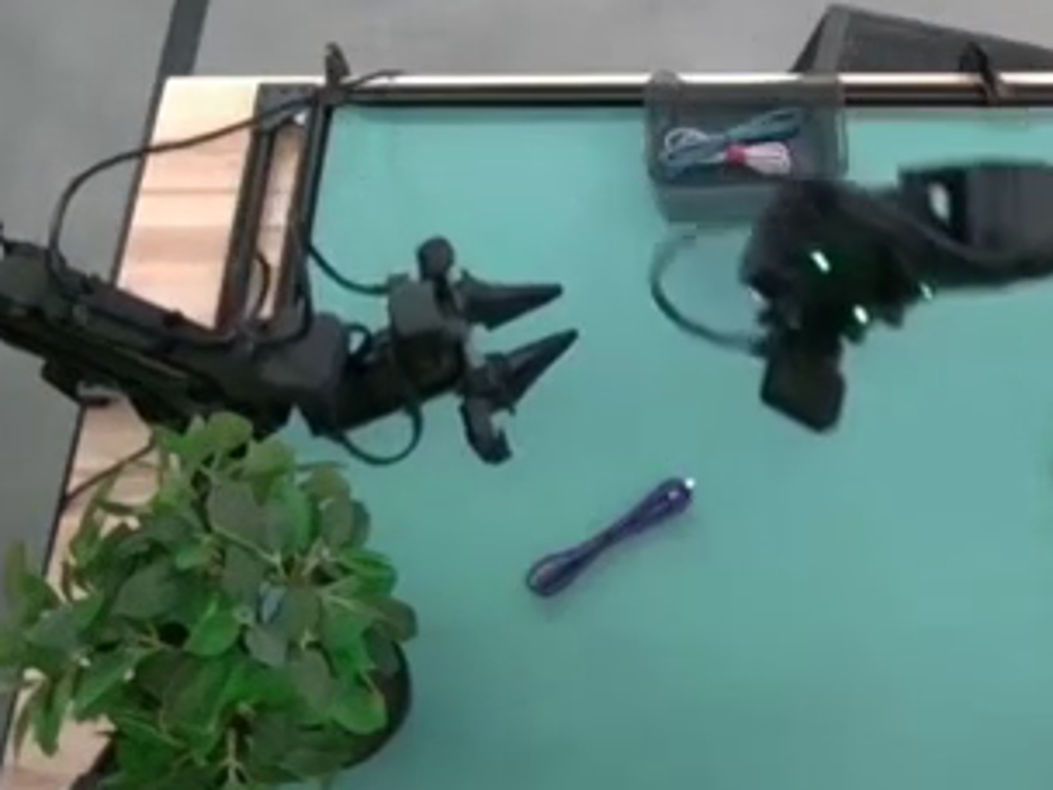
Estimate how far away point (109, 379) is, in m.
0.858
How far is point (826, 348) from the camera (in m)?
0.793
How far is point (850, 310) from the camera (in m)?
0.770
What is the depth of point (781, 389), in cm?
75.5
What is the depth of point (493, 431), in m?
0.794
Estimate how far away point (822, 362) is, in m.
0.778
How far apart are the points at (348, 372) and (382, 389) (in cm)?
4.1
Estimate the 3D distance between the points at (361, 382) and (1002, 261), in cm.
47.7
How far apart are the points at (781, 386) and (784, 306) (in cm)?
5.5
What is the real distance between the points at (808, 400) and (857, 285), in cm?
8.5
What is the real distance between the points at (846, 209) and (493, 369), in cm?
30.6
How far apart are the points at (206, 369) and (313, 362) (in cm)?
11.3
